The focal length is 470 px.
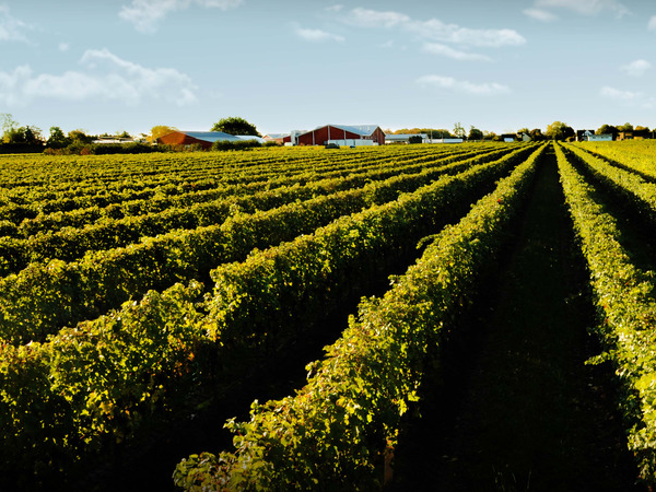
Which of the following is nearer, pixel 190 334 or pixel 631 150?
pixel 190 334

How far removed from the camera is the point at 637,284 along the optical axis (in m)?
8.43

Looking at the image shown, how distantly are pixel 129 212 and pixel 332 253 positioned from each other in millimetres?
13322

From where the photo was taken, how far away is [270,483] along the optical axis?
404 centimetres

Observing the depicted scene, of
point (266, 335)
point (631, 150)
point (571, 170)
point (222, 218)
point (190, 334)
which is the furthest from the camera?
point (631, 150)

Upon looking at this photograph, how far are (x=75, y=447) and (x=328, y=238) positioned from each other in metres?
7.17

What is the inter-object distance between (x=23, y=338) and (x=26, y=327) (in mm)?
201

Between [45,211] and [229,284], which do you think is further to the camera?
[45,211]

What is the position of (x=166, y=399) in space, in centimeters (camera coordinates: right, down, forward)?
(-241, 230, 713)

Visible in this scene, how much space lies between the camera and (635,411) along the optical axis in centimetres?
593

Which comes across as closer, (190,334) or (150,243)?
(190,334)

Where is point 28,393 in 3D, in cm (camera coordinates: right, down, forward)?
(-338, 166, 540)

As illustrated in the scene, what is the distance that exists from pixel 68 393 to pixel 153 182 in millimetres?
31256

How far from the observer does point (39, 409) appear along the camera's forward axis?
543 centimetres

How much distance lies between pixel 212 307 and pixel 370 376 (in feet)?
11.8

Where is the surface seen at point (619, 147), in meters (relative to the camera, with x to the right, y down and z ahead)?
(43.77, -14.85, 70.56)

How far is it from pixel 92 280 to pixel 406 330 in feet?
23.0

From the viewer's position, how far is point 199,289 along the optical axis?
8.26 m

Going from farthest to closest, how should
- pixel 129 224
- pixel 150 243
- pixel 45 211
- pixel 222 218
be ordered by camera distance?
pixel 45 211 → pixel 222 218 → pixel 129 224 → pixel 150 243

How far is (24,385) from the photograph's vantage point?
5389 mm

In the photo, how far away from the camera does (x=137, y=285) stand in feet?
37.6

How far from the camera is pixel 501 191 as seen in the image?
2068cm

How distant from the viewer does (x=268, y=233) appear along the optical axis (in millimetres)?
15135
